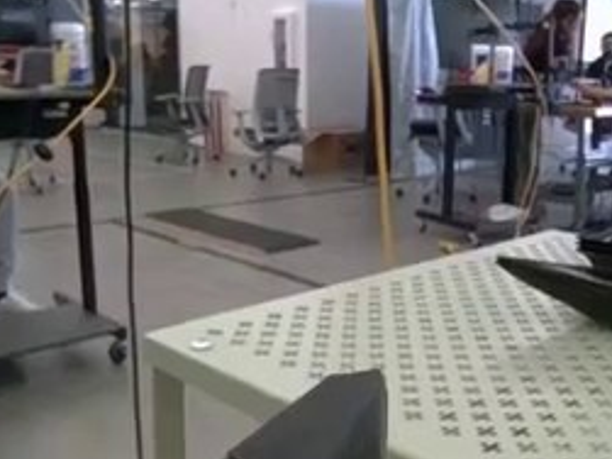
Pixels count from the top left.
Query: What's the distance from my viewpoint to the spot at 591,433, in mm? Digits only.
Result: 235
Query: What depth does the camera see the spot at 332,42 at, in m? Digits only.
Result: 5.581
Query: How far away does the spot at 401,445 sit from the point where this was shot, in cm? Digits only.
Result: 23.4
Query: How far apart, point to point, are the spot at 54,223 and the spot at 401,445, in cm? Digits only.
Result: 414.1
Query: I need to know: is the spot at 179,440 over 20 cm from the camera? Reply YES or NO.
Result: YES
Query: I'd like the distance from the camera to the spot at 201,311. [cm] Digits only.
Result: 315.4
